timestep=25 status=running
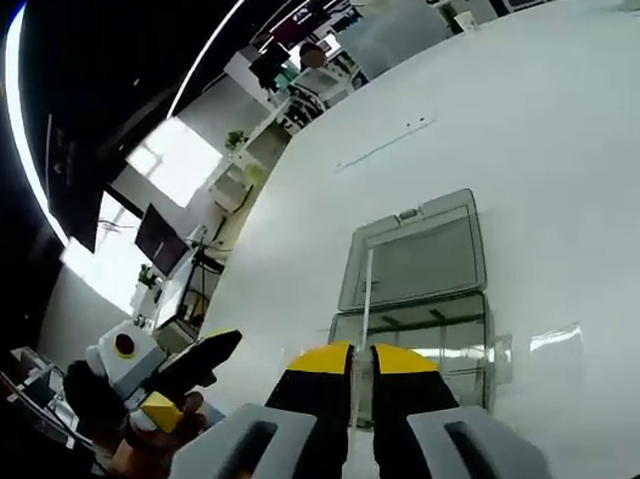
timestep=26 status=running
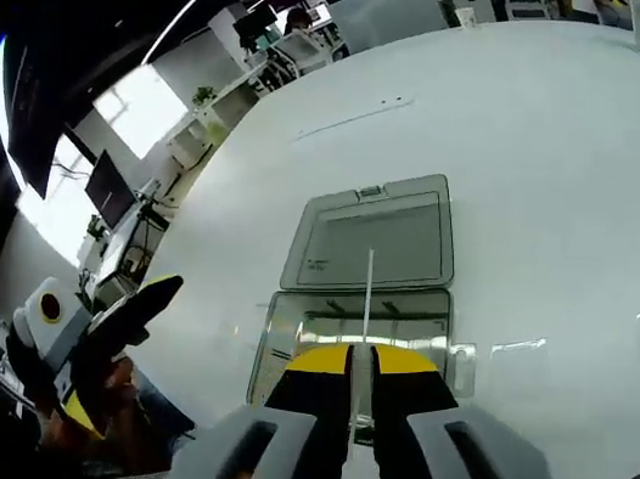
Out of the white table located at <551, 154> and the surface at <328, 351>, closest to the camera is the surface at <328, 351>.
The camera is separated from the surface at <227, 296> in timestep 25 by 27 in.
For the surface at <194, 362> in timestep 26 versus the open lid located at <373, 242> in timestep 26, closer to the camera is the open lid located at <373, 242> in timestep 26.
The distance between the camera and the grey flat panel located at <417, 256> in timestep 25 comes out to 11 in.
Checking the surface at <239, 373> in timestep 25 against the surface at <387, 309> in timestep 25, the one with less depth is the surface at <387, 309> in timestep 25.
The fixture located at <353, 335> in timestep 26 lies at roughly 9 in from the camera.
